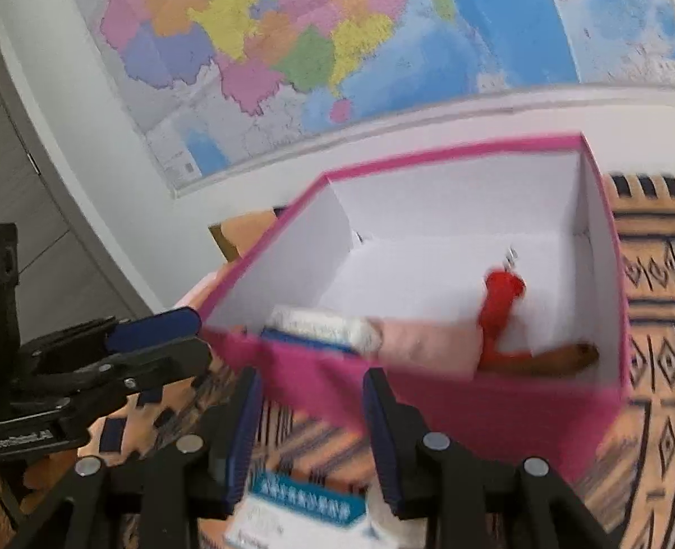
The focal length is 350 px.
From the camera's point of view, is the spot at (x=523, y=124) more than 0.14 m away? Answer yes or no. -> Yes
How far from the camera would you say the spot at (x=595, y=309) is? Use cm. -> 21.5 cm
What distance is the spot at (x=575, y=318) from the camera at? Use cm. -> 22.3 cm
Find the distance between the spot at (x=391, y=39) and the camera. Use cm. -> 29.4 cm
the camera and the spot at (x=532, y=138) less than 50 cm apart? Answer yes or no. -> Yes
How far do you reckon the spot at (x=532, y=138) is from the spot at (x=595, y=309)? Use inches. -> 5.9 in
